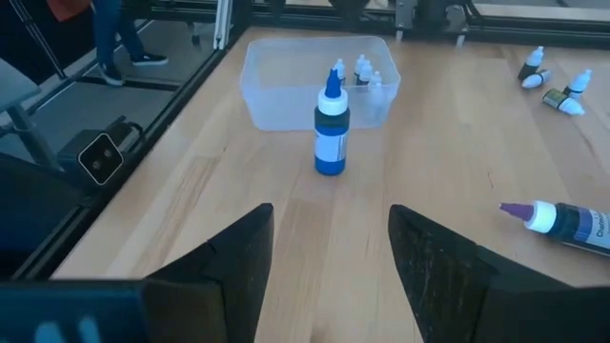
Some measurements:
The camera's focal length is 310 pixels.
(1) Which of the round white cap seen at [540, 223] or the blue bottle seen at [331, 110] would a right-to-left scan of the image pass over second?
1) the blue bottle
2) the round white cap
Solution: 1
(2) From the camera's view, is the claim 'the round white cap seen at [540, 223] is not right of the blue bottle seen at [331, 110]' mistaken?
1) yes
2) no
Solution: 1
(3) If you convert top-origin pixel y to y-up coordinates using y' = height - y, which has the larger y', the blue bottle seen at [331, 110] or the round white cap seen at [540, 223]?
1) the blue bottle
2) the round white cap
Solution: 1
(4) In standard image coordinates, where y grows downward, which of the round white cap seen at [540, 223] or the blue bottle seen at [331, 110] has the smaller y value?
1) the round white cap
2) the blue bottle
Solution: 2
